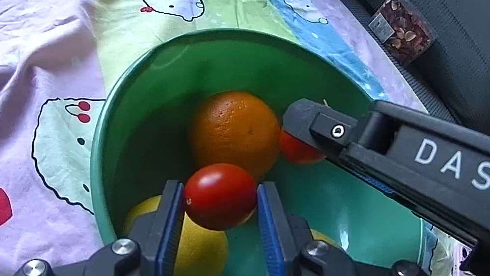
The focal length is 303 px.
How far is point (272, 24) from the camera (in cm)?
36.0
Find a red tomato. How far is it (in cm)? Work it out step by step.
Position in the image: (220, 199)
Edge pixels: (221, 163), (221, 231)
Span in the image = 231 - 163 = 68 px
Physical span ~ 2.8 cm
Distance from the camera = focal length * physical span / span in the image = 303 * 2.8 / 68 = 12.5 cm
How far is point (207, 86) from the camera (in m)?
0.221
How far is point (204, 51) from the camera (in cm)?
19.2
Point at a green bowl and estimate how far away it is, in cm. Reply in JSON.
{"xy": [118, 108], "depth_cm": 13.4}
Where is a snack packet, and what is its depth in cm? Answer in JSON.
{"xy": [403, 29], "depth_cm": 48.7}
